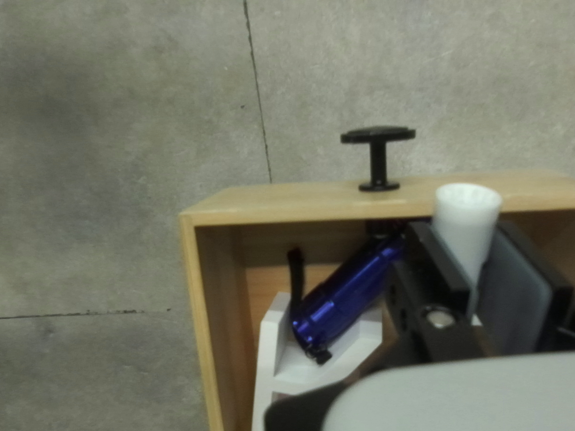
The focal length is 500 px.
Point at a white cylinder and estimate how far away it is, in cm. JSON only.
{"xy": [468, 223], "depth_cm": 14.5}
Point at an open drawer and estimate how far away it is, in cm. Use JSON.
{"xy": [190, 278], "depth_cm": 21.2}
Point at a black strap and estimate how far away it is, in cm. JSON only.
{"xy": [295, 276], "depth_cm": 26.1}
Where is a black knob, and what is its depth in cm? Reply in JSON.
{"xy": [379, 158], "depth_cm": 20.7}
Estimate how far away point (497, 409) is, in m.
0.07
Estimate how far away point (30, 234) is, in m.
0.40
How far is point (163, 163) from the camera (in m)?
0.35
